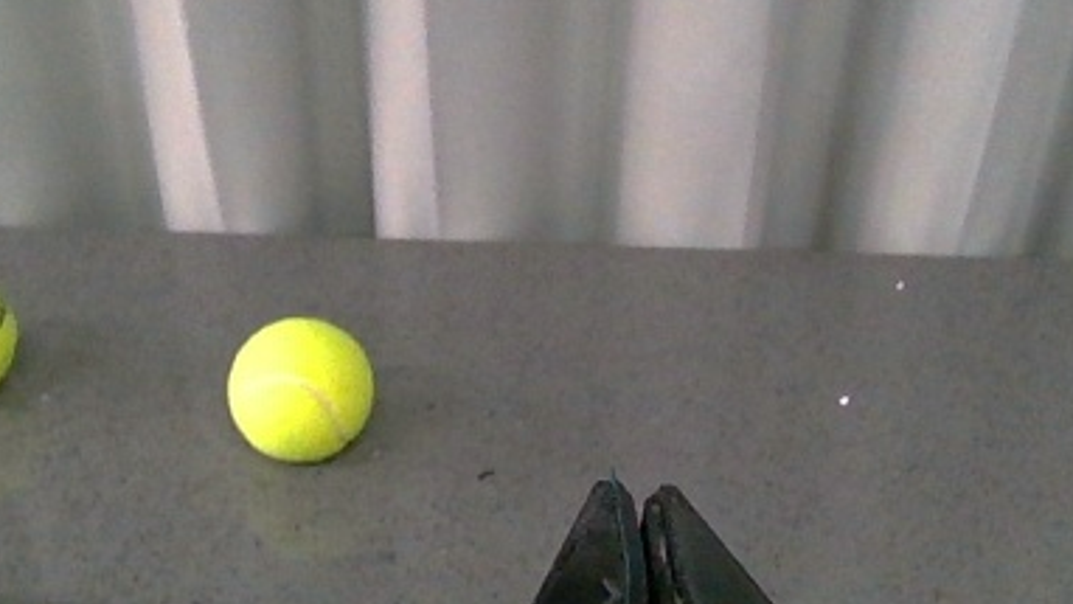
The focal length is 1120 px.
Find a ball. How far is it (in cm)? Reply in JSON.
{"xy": [299, 383], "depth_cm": 50.9}
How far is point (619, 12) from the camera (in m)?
0.668
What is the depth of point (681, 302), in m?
0.667
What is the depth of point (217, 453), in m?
0.541
